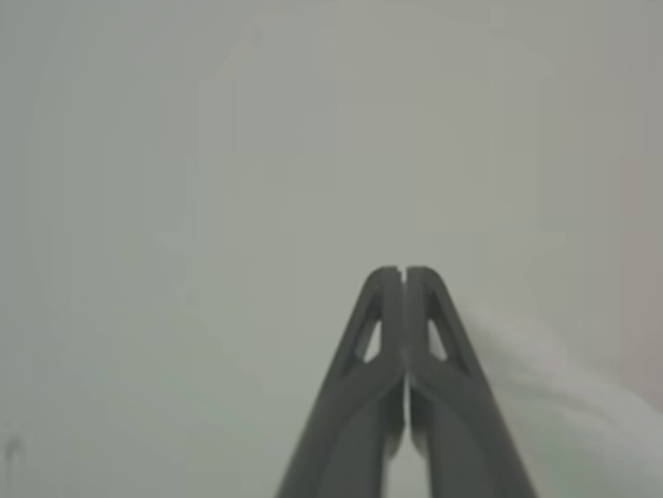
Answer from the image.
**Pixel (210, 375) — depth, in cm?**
19.3 centimetres

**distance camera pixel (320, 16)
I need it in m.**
0.221 metres

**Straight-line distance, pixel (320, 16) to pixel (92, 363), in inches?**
5.7 inches

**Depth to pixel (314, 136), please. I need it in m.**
0.223 metres

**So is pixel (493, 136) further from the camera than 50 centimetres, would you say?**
no

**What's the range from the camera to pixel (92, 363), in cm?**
19.3 centimetres

